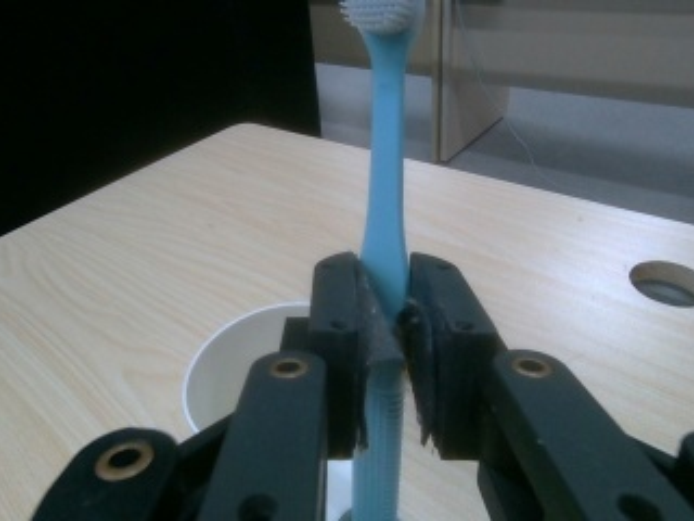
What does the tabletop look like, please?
It is a light, wood-grain surface with a round hole on the right side.
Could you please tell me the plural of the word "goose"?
The plural of "goose" is "geese".
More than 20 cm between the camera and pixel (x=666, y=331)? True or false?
true
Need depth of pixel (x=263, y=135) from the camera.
approx. 61.4 cm
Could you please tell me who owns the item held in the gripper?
I'm afraid the photo can't tell me who owns it.
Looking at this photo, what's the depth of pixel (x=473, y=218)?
approx. 41.9 cm
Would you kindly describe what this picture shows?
A black gripper is holding a light blue toothbrush upright, with a white, round-rimmed container behind it on a pale wood-grain table.
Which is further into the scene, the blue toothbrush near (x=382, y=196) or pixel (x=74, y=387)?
pixel (x=74, y=387)
